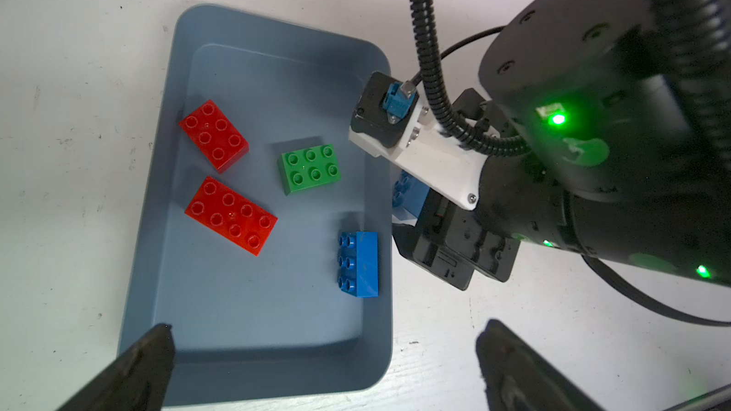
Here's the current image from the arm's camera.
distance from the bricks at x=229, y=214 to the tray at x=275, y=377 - 12 cm.
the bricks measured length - 6 cm.
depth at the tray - 23 cm.
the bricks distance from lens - 24 cm.
